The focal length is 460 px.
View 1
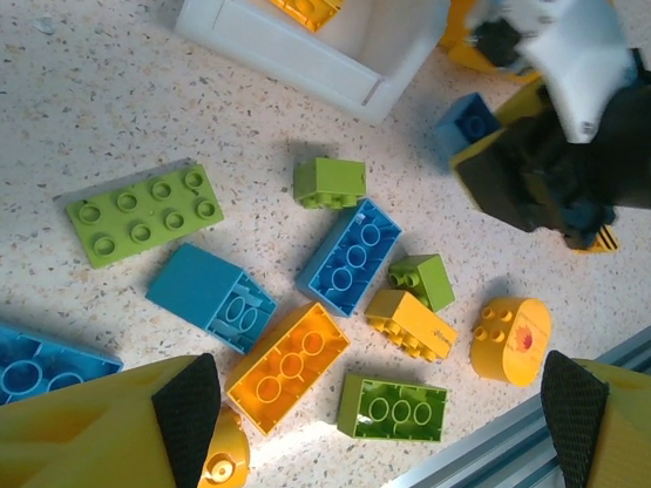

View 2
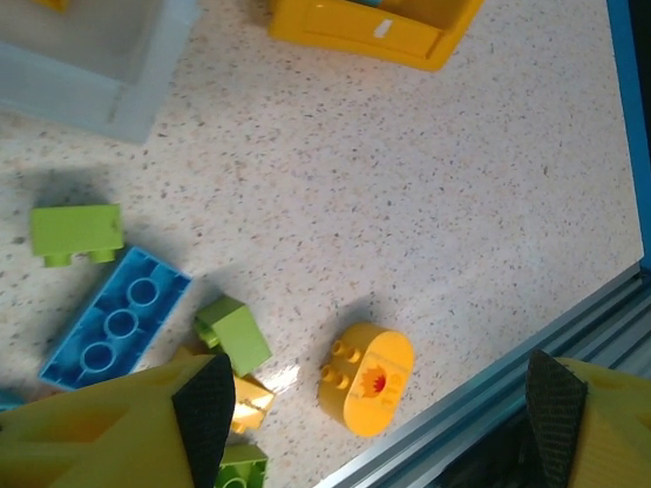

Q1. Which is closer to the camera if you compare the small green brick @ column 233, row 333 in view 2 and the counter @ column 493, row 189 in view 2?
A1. The nearer one is the small green brick.

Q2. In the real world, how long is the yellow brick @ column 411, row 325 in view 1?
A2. It's 56 mm long.

